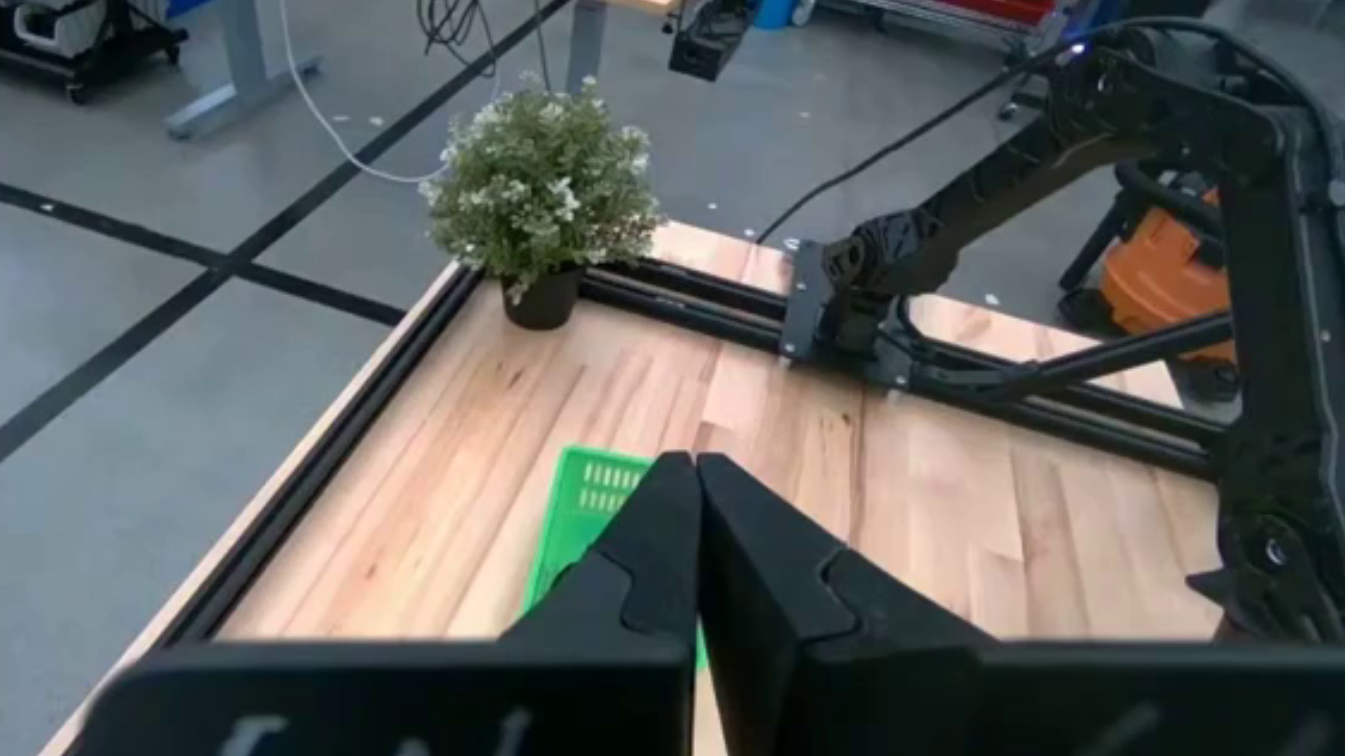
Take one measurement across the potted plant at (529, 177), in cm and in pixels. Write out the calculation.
Actual span ≈ 16.0 cm
Endpoints: (472, 117), (611, 262)
Span in pixels = √((611 - 472)² + (262 - 117)²) = 201 px
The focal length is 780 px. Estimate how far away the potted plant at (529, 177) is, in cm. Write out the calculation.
Depth = focal length · actual span / span in pixels = 780 · 16.0 / 201 = 62.1 cm
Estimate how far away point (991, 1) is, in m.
4.248
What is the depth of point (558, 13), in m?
3.581
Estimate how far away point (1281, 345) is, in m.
0.355
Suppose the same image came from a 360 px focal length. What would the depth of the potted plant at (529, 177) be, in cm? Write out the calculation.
Depth = focal length · actual span / span in pixels = 360 · 16.0 / 201 = 28.7 cm
